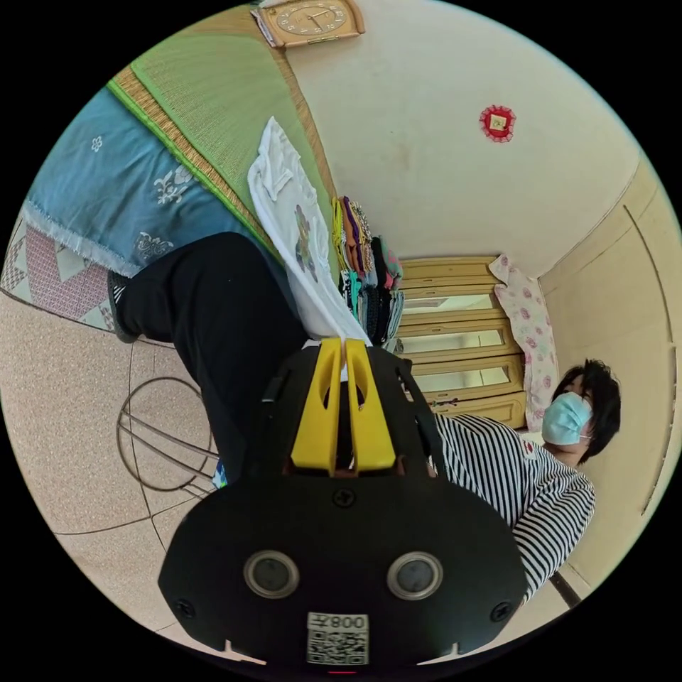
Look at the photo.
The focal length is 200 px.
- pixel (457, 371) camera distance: 1.92 metres
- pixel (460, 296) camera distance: 2.05 metres
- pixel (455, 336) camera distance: 2.02 metres
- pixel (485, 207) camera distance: 1.33 metres
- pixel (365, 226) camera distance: 1.27 metres
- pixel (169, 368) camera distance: 0.71 metres
